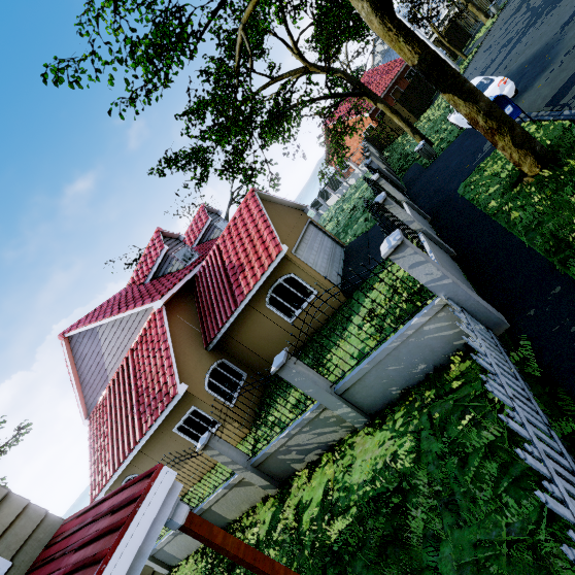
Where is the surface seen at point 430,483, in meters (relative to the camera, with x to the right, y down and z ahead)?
(2.08, 2.84, 4.82)

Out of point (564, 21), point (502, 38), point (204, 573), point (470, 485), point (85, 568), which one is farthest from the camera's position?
point (502, 38)

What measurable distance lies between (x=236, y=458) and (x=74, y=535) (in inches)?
204

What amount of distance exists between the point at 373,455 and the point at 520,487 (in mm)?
2854

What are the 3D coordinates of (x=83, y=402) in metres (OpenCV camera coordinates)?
(-11.64, 6.55, 19.80)

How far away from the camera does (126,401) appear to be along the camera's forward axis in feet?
53.9

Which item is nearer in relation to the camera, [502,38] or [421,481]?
[421,481]

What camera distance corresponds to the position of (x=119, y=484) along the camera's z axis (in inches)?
687

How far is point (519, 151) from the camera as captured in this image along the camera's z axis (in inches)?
276

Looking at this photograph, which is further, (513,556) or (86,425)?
(86,425)

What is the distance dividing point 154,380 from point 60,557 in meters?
11.6

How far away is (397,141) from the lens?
96.8 feet

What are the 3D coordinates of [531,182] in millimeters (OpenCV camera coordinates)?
(5587, -2403, 7208)

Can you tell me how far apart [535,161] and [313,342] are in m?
9.52

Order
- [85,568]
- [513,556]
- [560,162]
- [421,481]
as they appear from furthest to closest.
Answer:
[560,162]
[421,481]
[513,556]
[85,568]

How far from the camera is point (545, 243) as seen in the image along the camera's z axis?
5616 mm

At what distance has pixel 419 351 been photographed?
6.06 meters

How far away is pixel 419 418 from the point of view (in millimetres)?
5788

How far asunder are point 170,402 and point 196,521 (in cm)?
1051

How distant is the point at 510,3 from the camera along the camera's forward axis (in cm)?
2474

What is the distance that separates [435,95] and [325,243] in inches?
847

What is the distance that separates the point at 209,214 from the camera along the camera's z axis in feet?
80.6

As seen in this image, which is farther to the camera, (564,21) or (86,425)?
(86,425)
